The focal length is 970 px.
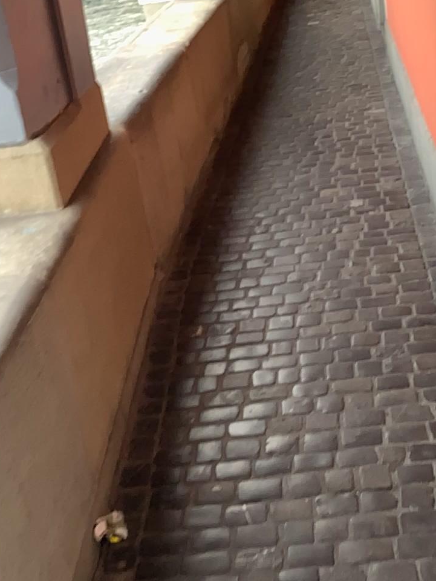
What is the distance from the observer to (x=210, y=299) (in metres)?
3.59

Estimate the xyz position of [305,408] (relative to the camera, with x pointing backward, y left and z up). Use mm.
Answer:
(-2810, -253, -339)

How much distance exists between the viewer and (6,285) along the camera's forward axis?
2166 mm

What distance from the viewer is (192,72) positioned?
4808 mm

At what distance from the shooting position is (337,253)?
380 cm

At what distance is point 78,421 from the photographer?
244cm

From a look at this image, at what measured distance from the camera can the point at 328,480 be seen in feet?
8.15

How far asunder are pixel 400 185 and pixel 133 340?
180 centimetres

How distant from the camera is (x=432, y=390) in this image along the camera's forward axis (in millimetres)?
2781

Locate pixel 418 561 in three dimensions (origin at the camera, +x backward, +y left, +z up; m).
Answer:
(-2.15, -0.44, -0.60)

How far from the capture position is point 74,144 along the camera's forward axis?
3.05 meters

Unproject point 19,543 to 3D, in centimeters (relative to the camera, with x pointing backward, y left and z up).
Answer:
(-187, 38, -48)

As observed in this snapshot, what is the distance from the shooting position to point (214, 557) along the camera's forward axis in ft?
7.51
